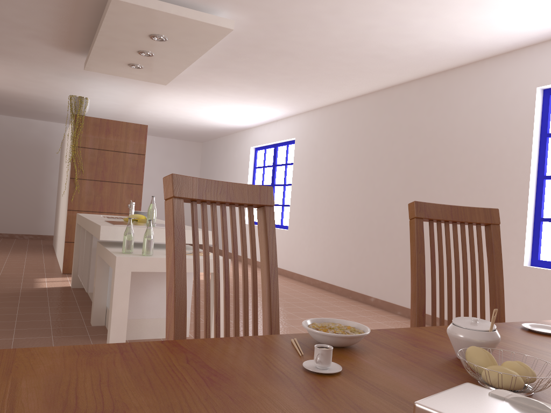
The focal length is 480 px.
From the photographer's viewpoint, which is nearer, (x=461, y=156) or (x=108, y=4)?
(x=108, y=4)

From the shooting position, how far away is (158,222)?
4402 mm

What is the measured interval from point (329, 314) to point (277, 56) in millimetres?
2603

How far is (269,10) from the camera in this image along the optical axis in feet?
11.8

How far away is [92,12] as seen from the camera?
391 centimetres

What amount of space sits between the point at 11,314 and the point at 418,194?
12.7 feet

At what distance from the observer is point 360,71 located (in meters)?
4.94

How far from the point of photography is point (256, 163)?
8910mm

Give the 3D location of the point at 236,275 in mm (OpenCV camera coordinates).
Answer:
(-98, 174, 1201)

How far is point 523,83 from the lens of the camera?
12.9ft

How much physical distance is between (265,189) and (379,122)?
4.54m

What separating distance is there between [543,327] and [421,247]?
1.30ft

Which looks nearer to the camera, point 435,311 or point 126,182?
point 435,311

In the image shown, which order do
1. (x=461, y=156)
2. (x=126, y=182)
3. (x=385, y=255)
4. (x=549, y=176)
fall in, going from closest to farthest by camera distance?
(x=549, y=176) < (x=461, y=156) < (x=385, y=255) < (x=126, y=182)

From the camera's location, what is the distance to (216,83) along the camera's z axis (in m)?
5.85

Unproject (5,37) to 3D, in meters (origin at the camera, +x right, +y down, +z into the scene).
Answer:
(-2.69, -1.68, 4.74)

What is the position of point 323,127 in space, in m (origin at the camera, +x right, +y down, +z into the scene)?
(0.67, -1.11, 6.66)

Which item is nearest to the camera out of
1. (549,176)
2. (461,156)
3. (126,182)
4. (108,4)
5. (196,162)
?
(108,4)

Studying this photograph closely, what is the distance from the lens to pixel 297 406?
2.07 ft

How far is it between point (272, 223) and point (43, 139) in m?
10.1

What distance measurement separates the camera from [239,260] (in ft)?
29.5

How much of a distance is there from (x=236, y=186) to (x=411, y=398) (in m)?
0.70

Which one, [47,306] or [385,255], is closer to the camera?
[47,306]
